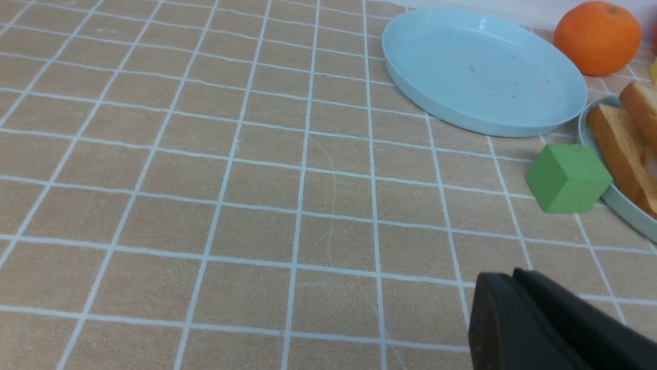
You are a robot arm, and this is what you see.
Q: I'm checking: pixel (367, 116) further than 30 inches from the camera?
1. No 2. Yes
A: 1
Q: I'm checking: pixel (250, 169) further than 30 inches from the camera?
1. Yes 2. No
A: 2
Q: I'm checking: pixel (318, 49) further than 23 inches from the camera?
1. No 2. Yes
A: 1
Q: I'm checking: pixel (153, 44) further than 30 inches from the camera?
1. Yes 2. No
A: 2
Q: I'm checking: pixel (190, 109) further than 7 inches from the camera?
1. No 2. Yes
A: 2
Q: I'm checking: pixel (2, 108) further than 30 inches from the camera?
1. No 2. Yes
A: 1
